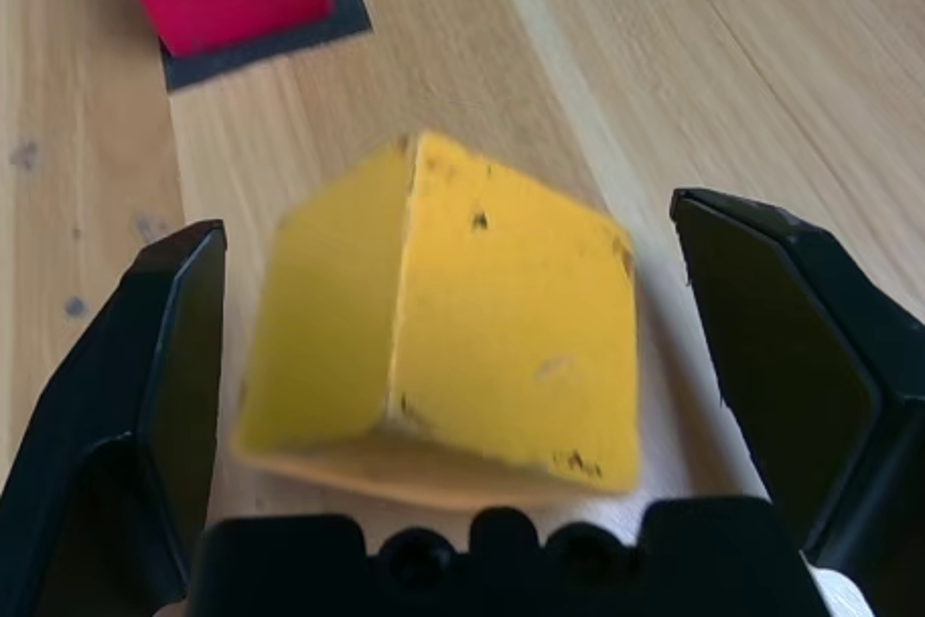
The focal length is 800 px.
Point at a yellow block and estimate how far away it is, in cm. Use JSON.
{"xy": [445, 354], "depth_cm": 10.4}
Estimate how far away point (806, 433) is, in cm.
8.8
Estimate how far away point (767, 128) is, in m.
0.153
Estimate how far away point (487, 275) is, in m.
0.112
